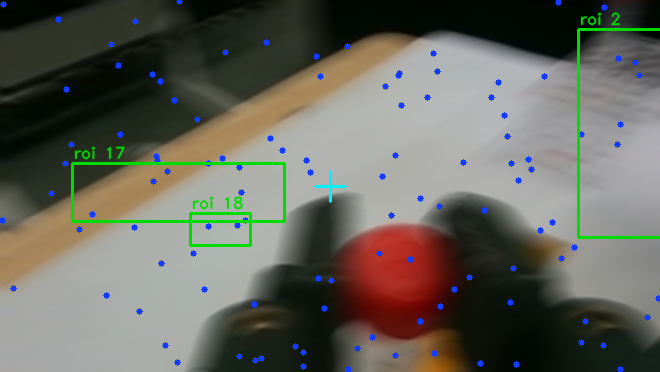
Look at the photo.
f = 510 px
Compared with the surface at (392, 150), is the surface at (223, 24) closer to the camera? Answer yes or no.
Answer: no
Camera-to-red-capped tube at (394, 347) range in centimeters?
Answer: 9.0 centimeters
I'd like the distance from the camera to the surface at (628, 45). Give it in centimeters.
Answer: 49.4 centimeters
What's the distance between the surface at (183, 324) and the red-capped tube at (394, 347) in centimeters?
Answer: 29.6 centimeters
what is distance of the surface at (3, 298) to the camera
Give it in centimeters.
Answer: 38.6 centimeters
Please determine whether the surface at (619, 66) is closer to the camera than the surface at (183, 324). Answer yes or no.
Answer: no
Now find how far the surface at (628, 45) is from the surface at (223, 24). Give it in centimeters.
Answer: 228.1 centimeters
